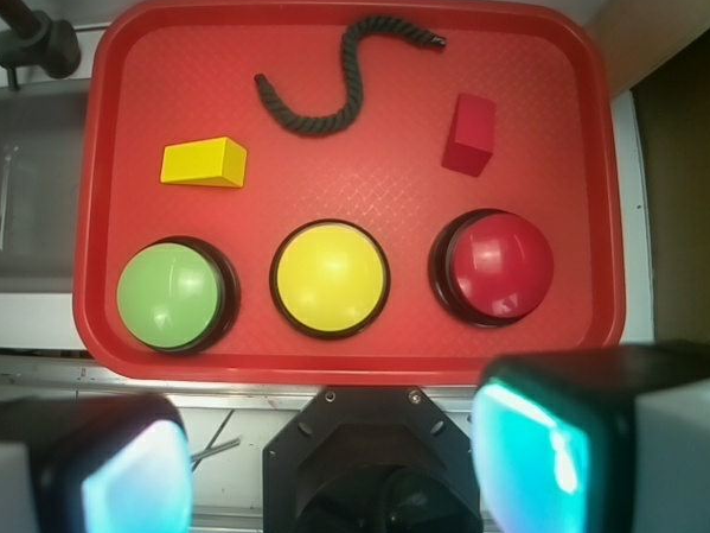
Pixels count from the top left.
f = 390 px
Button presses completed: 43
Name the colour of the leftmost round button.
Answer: Light green
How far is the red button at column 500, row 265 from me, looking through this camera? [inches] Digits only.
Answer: 10.7
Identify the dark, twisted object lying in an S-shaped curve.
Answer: A short piece of rope
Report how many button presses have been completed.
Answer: 43 button presses
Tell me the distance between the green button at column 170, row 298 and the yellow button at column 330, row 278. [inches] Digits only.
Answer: 4.2
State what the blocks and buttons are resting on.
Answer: A red plastic tray
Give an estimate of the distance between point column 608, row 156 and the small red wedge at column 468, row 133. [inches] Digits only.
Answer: 4.7
